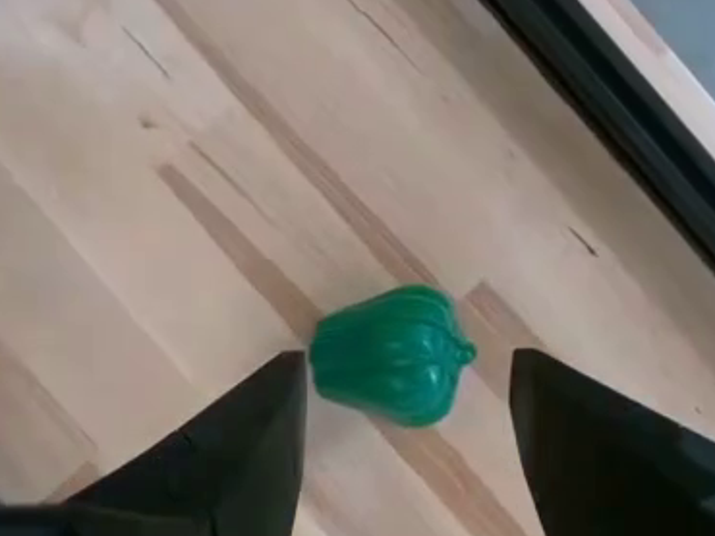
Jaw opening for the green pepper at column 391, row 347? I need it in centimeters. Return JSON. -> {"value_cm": 5.1}
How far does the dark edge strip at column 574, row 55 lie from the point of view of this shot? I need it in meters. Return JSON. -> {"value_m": 0.231}
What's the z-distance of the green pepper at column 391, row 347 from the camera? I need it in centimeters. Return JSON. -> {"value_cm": 20.8}
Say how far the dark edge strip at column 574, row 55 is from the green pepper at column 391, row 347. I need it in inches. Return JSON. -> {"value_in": 5.0}
